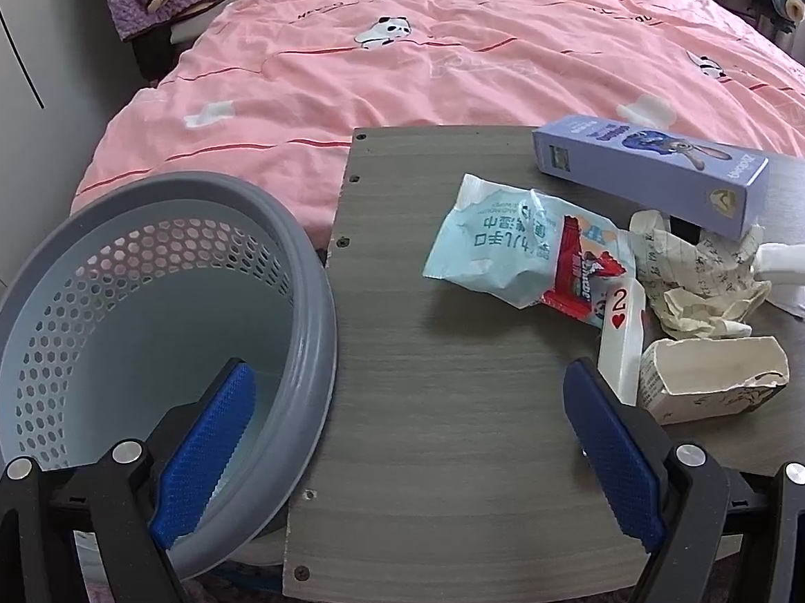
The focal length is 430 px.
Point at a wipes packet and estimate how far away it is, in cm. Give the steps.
Pixel: (516, 245)
Edge pixels: (516, 306), (553, 197)
Apparent size = √((553 - 516)² + (306 - 197)²) = 115 px
Real size ≈ 5.9 cm
Depth = focal length × real size / apparent size = 430 × 5.9 / 115 = 22.1 cm
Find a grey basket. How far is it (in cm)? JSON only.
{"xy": [174, 276], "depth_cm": 32.1}
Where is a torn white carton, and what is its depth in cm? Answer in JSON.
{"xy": [689, 379], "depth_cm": 15.1}
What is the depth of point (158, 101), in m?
0.55
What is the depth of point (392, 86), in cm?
51.0
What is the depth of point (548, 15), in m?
0.64
